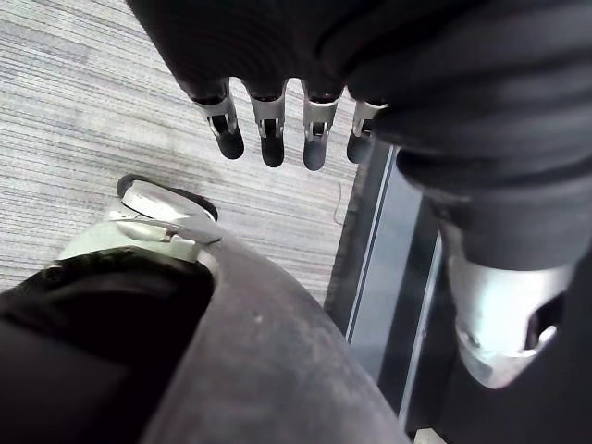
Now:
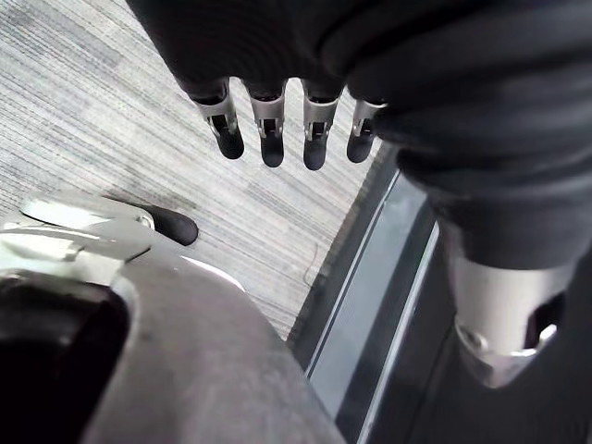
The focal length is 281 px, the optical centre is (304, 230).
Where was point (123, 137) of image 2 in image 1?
[123, 133]
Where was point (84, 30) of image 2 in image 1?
[42, 33]
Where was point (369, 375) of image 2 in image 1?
[414, 291]
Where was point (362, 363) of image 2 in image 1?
[405, 283]
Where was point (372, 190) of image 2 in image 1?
hidden
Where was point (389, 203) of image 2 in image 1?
hidden
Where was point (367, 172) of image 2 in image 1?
hidden
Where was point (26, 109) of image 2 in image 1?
[28, 136]
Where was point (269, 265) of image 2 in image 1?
[298, 216]
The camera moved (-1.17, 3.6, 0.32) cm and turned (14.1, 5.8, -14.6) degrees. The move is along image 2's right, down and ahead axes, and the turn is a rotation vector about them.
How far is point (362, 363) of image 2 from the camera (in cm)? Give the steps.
Match in image 1: (405, 283)
Lens distortion: small
Corrected for the turn = (405, 283) rotated by (-14.1, -5.8, 14.6) degrees = (355, 379)
Disparity in y = 379 - 363 = 16 px
Pixels from centre = 379 - 230 = 149 px
Depth = (focal length · move down - pixels from centre · move ahead) / disparity = (281 · 3.6 - 149 · 0.32) / 16 = (1011.6 - 47.68) / 16 = 963.92 / 16 = 60.2 cm
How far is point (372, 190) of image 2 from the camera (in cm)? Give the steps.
Match in image 1: hidden, so can't triangulate
Depth ≈ 73.7 cm
